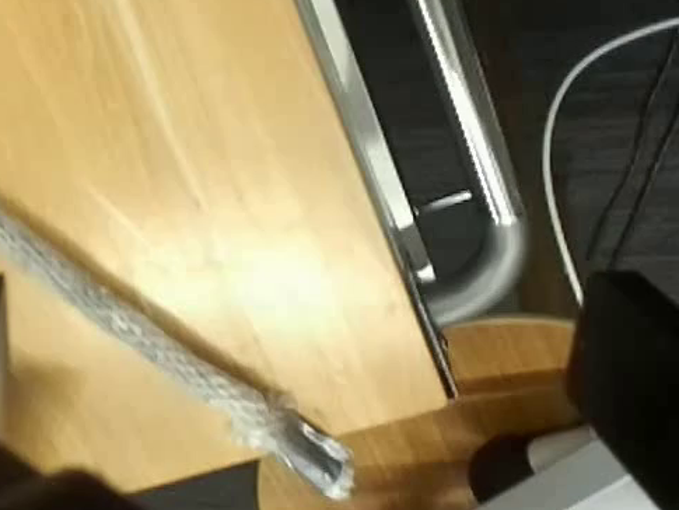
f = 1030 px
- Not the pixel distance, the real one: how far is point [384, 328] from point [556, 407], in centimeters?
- It comes to 21.5 centimeters.
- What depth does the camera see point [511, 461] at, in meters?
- Its depth is about 0.699 meters.
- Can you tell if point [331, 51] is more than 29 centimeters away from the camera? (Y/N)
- Y.
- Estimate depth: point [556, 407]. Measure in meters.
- I'd estimate 0.692 meters.
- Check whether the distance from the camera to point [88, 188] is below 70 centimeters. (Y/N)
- Y.
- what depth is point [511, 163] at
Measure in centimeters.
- It's about 50.5 centimeters away.
